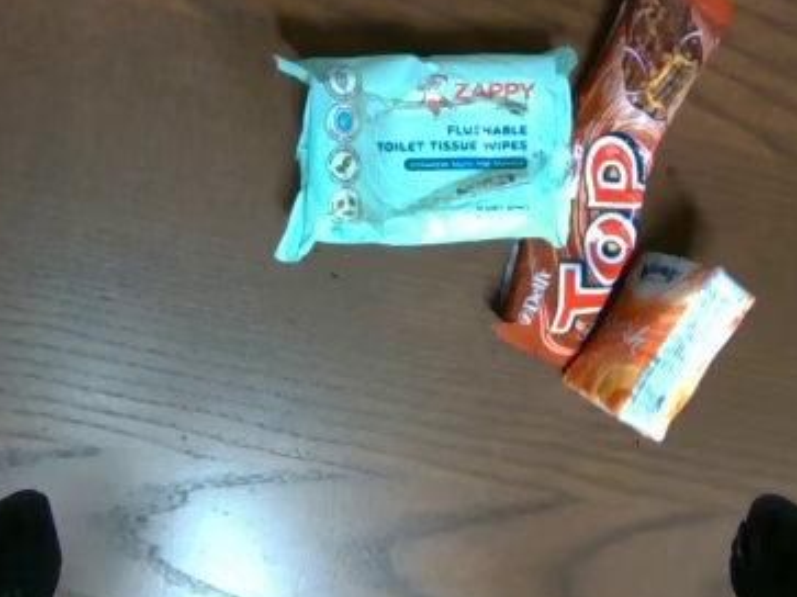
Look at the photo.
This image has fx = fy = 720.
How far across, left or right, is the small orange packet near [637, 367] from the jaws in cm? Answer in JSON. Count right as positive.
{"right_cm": 9.9}

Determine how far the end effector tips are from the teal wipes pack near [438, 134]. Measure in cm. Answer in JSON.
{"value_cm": 20.2}

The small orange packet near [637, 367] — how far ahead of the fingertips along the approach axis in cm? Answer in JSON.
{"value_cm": 17.2}

